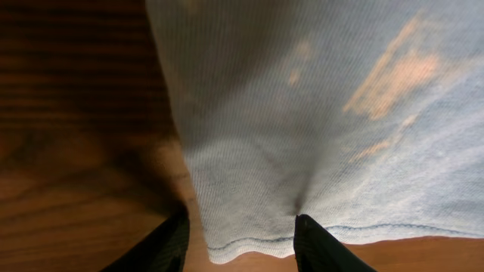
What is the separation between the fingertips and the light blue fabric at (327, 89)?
Looks like 6 centimeters.

